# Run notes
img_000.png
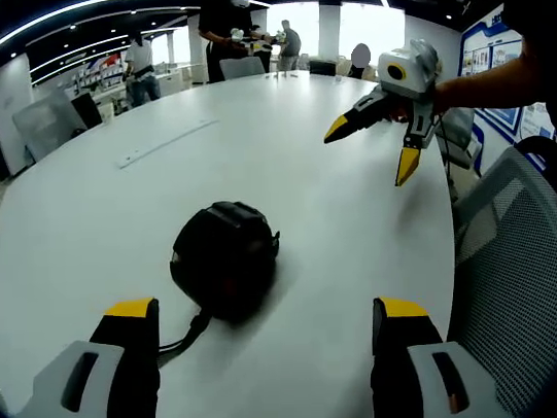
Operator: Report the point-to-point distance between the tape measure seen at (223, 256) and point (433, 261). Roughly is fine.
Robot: Approximately 0.24 m
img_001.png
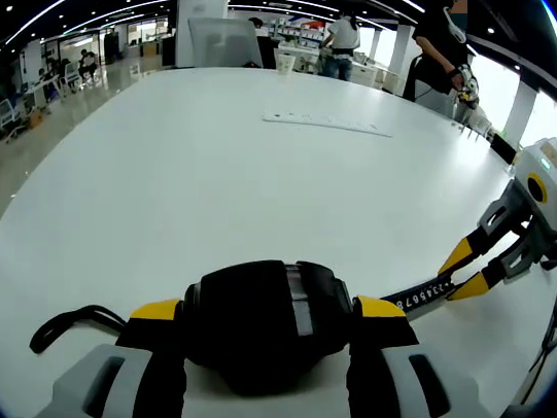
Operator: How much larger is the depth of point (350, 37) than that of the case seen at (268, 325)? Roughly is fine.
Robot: Approximately 1.90 m
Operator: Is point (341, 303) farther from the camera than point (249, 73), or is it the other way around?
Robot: Point (249, 73)
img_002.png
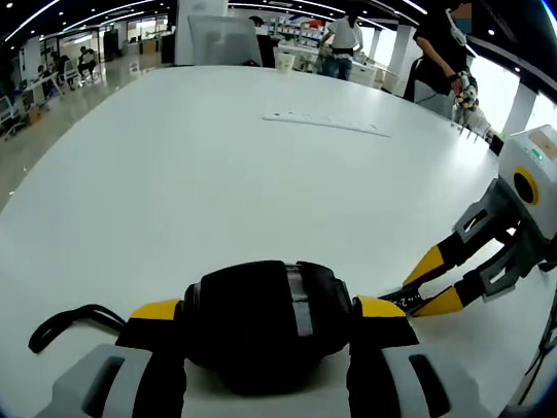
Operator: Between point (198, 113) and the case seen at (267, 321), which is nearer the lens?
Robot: The case seen at (267, 321)
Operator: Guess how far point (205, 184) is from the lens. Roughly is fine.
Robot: Approximately 0.24 m
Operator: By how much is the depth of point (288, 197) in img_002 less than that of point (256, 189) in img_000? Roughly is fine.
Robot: 0.07 m
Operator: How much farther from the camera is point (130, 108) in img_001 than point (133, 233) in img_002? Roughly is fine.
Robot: 0.23 m
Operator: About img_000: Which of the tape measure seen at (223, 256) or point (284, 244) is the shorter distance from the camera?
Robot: The tape measure seen at (223, 256)
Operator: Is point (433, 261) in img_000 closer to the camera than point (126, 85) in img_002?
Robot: Yes
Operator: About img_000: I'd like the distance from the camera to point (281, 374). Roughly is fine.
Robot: Approximately 0.14 m
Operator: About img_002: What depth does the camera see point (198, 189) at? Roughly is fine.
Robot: Approximately 0.24 m
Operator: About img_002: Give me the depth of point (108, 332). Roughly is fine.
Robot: Approximately 0.11 m
